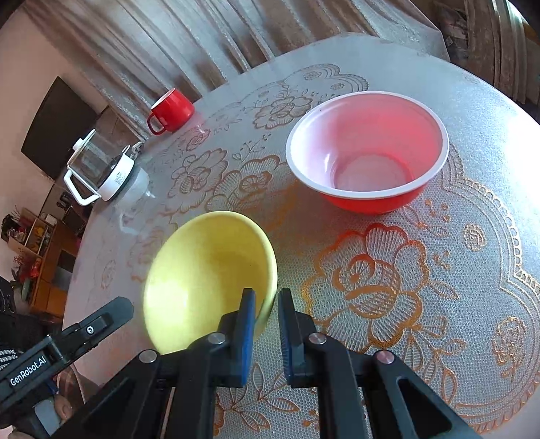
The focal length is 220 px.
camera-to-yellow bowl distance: 16.4 centimeters
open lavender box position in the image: no open lavender box in view
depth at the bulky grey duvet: not in frame
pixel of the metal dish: not in view
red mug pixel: (x=171, y=111)
